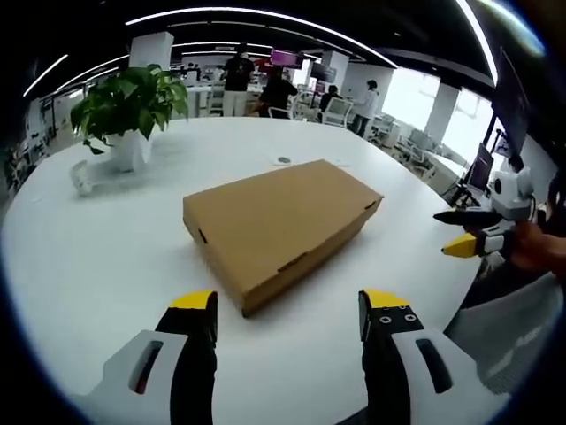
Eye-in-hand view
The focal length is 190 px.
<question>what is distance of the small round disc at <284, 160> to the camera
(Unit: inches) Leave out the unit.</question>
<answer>22.0</answer>
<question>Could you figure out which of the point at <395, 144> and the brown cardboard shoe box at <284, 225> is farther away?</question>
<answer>point at <395, 144></answer>
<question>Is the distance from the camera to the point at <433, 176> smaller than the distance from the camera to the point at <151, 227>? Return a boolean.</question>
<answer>False</answer>
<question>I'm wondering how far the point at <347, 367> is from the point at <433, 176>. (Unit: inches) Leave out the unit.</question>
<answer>111.7</answer>
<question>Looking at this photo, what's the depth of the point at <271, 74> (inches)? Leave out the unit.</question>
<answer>88.4</answer>
